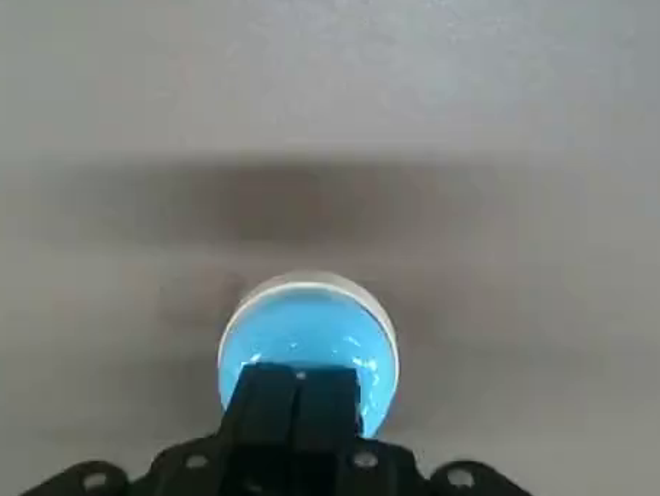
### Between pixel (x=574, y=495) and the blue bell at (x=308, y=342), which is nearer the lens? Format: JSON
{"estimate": "blue bell at (x=308, y=342)"}

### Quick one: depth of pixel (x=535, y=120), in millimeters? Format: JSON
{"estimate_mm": 183}

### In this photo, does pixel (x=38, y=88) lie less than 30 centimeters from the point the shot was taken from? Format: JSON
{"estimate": true}

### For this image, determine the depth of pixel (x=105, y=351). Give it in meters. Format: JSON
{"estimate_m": 0.208}

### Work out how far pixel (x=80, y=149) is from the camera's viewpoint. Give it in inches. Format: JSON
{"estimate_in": 7.5}

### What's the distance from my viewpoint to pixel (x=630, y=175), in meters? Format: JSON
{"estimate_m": 0.186}

